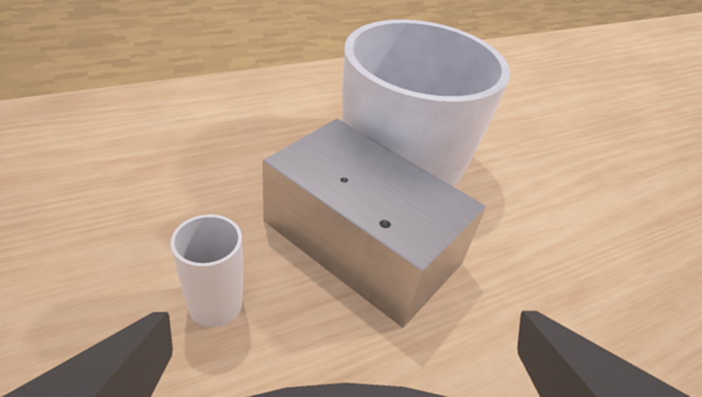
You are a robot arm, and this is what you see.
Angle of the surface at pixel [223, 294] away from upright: 2 degrees
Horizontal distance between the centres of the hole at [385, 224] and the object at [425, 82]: 12 centimeters
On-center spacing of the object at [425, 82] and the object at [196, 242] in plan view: 17 centimeters
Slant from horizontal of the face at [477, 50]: 89 degrees
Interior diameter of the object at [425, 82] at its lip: 9 centimeters
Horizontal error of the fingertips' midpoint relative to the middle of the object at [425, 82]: 21 centimeters
